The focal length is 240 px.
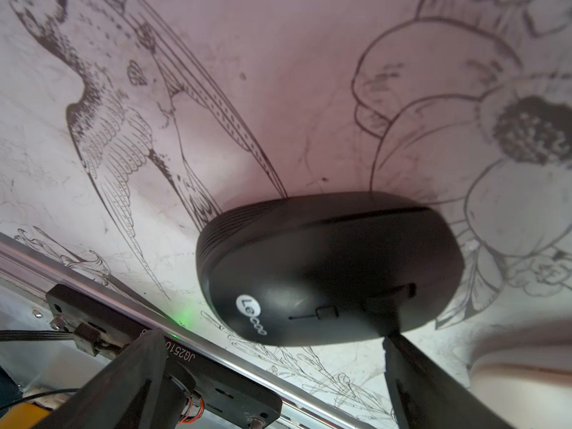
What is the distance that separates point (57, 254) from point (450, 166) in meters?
0.232

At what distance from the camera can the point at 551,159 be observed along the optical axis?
68mm

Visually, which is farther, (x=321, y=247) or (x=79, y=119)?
(x=79, y=119)

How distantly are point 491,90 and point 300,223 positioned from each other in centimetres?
6.0

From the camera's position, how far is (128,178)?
0.109 meters

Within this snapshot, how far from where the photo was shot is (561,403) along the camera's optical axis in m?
0.089

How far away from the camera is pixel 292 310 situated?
85 mm

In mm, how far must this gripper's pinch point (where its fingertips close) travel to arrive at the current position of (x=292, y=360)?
73

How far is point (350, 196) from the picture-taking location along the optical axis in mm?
84

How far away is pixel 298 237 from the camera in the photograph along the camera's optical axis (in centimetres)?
7.8

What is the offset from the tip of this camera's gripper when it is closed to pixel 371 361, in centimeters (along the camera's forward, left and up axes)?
(4.1, -5.1, -2.8)

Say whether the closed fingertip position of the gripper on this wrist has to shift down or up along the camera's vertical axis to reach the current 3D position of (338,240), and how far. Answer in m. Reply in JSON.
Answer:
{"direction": "up", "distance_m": 0.041}

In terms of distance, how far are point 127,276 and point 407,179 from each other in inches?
6.61

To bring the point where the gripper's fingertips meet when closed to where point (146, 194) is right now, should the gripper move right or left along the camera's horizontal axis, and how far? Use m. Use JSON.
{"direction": "left", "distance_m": 0.062}

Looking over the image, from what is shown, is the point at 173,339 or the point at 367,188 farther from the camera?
the point at 173,339

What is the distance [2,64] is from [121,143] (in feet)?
0.182

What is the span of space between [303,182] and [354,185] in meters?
0.018

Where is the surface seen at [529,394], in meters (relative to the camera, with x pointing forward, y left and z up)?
(0.094, -0.090, -0.062)

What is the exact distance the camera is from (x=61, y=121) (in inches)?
3.96

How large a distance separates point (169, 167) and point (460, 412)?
118mm

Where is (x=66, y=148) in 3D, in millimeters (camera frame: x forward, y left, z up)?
(108, 104, 29)

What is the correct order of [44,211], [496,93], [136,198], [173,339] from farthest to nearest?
1. [173,339]
2. [44,211]
3. [136,198]
4. [496,93]

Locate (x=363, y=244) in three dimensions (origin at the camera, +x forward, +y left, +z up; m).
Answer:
(0.077, -0.024, -0.009)

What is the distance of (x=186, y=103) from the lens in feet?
0.274

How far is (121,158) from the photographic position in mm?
103

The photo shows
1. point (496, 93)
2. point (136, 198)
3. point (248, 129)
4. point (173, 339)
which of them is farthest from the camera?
point (173, 339)
